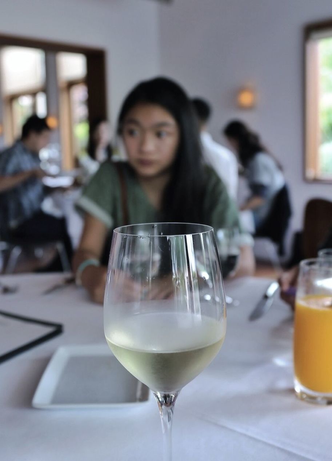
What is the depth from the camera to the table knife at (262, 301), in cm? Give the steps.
Opposite edges: (277, 281), (250, 321)
True span parallel to the image plane ≈ 9.4 cm
Span in the image = √((277 − 250)² + (321 − 281)²) = 48 px
Focal length ≈ 460 px
Distance = focal length × true span / span in the image = 460 × 9.4 / 48 = 90.1 cm
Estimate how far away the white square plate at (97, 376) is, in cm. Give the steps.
Opposite edges: (33, 394), (149, 392)
True span parallel to the image plane ≈ 15.1 cm
Span in the image = √((149 − 33)² + (394 − 392)²) = 116 px
Distance = focal length × true span / span in the image = 460 × 15.1 / 116 = 59.9 cm
